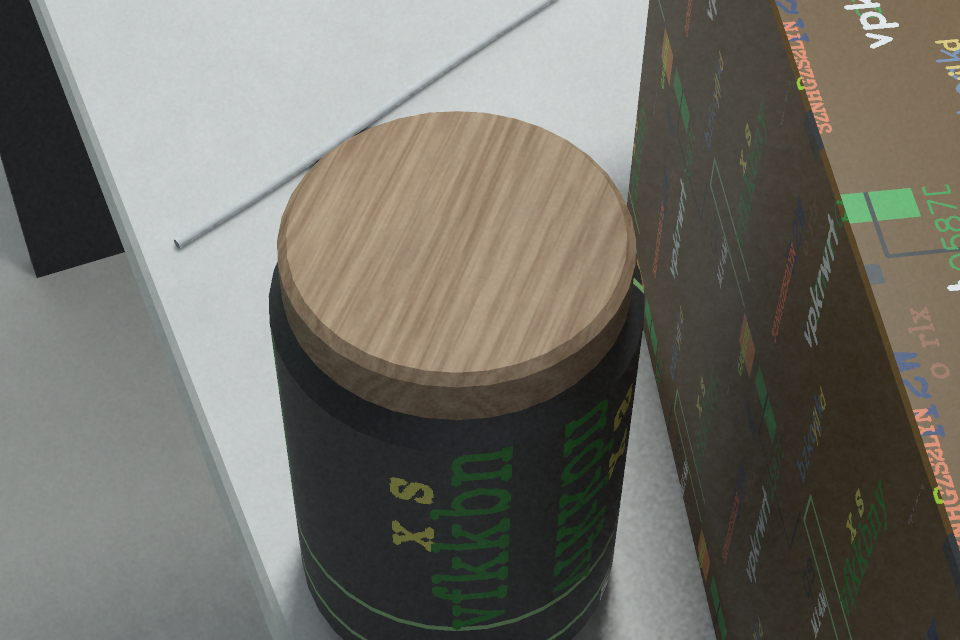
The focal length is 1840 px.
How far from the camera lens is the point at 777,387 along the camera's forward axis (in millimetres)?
367

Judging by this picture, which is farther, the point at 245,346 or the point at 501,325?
the point at 245,346

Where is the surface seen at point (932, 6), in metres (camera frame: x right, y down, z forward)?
(0.084, -0.058, 0.342)

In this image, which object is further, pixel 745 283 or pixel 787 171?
pixel 745 283

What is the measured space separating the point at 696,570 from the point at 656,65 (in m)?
0.128

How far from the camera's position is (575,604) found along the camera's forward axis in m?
0.435

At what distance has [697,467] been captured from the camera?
1.498 feet

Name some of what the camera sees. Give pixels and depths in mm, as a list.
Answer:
- jar [456, 378]: 349 mm

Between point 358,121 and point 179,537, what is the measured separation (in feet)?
2.441

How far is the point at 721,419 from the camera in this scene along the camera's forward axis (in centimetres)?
42.3

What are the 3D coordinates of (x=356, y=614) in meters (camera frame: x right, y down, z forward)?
(-0.029, 0.069, 0.430)

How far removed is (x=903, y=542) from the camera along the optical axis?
0.295 meters

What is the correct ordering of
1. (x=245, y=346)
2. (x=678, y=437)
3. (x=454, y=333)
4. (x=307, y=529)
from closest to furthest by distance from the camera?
(x=454, y=333) < (x=307, y=529) < (x=678, y=437) < (x=245, y=346)

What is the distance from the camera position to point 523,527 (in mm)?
389

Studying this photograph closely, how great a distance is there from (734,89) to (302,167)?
0.653ft

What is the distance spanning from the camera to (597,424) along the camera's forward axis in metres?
0.376

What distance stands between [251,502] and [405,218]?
0.439 ft

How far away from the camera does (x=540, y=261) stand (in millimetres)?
366
